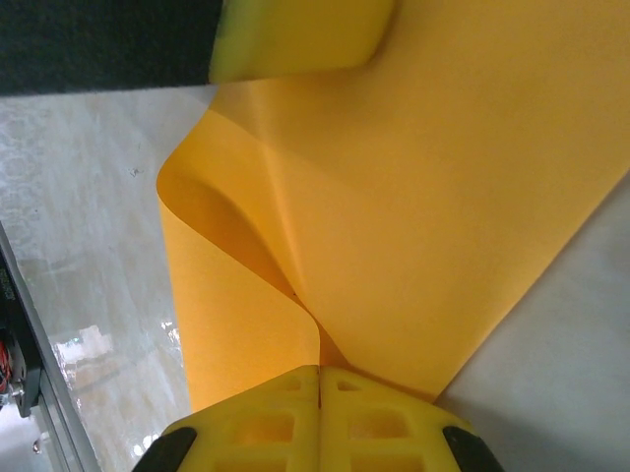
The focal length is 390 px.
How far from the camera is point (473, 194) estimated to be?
0.068m

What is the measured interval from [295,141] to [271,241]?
0.089ft

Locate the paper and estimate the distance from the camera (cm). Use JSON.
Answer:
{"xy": [443, 197], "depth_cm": 7.1}

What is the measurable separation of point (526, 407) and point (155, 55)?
78 mm

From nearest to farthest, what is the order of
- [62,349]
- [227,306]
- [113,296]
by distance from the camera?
1. [227,306]
2. [113,296]
3. [62,349]

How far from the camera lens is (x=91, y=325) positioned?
0.694 ft

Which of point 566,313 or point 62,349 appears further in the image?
point 62,349

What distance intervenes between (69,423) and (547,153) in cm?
31.5

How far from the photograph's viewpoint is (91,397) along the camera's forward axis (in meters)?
0.223

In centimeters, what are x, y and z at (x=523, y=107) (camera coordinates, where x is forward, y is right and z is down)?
(6.2, 3.3, -2.1)

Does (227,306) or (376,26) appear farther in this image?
(227,306)

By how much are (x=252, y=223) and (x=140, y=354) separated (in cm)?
10.3

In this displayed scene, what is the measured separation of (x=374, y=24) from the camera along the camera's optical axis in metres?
0.067

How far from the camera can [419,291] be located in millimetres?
76

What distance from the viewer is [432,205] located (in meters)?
0.073

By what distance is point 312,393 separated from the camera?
7.5 cm

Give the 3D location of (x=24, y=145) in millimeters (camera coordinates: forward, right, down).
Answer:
(279, -212, -69)

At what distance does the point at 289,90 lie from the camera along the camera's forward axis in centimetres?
9.1
